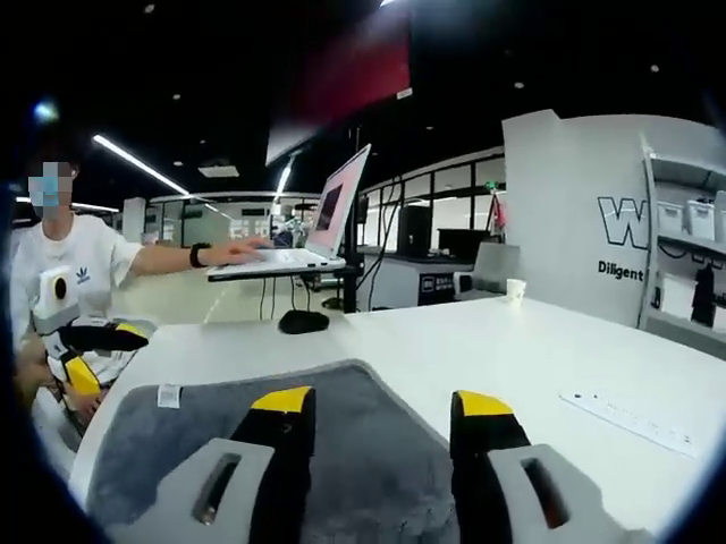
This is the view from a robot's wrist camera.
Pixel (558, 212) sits 2.038 metres from the camera.
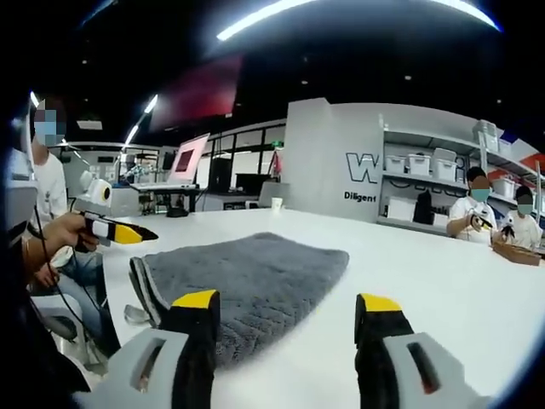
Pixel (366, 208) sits 2.924 metres from the camera.
